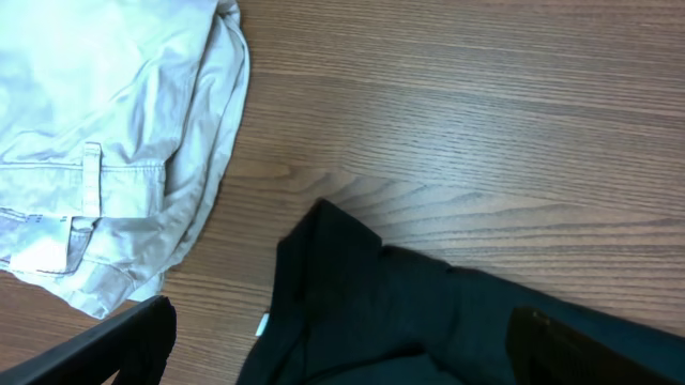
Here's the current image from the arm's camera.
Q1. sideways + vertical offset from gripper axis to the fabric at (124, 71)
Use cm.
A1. 16.4 to the left and 4.1 up

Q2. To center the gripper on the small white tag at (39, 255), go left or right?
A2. left

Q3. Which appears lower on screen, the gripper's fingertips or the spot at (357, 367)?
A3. the spot at (357, 367)

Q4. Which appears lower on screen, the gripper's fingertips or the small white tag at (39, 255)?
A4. the gripper's fingertips

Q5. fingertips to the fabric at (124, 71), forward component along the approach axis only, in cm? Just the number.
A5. 20.1

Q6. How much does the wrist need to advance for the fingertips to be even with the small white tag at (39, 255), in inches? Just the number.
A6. 5.4

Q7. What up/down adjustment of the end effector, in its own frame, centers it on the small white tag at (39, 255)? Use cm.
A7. 8.0 down

